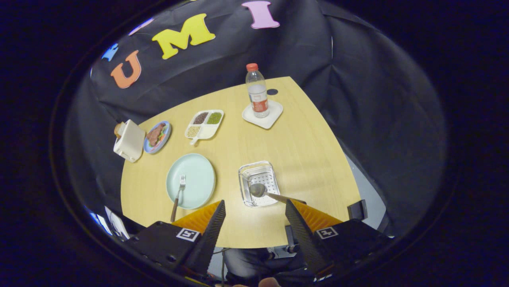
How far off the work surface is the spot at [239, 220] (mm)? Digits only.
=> 0
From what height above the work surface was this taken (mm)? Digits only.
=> 353
